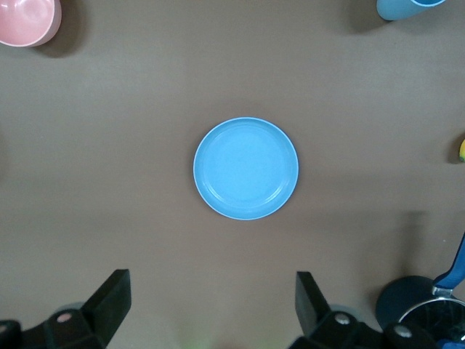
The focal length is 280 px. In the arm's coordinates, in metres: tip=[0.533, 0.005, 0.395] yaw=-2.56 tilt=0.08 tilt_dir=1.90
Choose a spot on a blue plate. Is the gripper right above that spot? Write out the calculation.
Blue plate: pixel (245, 169)
Spot straight below the gripper: (230, 167)
Error right in the image: about 0.028 m
Error up in the image: about -0.005 m
Image right, in the arm's axes = (cos(yaw), sin(yaw)) = (cos(-2.56), sin(-2.56)) = (-0.836, -0.549)
Image up, in the arm's axes = (-sin(yaw), cos(yaw)) = (0.549, -0.836)
Move = error right * image right + error up * image up = 0.028 * (-0.836, -0.549) + (-0.005) * (0.549, -0.836) = (-0.026, -0.011) m
Goal = tip + move = (0.533, 0.005) + (-0.026, -0.011) = (0.507, -0.006) m
Distance to move = sqrt((-0.026)^2 + (-0.011)^2) = 0.028 m
Lined up (within 0.02 m)? 0.028 >= 0.02, so no
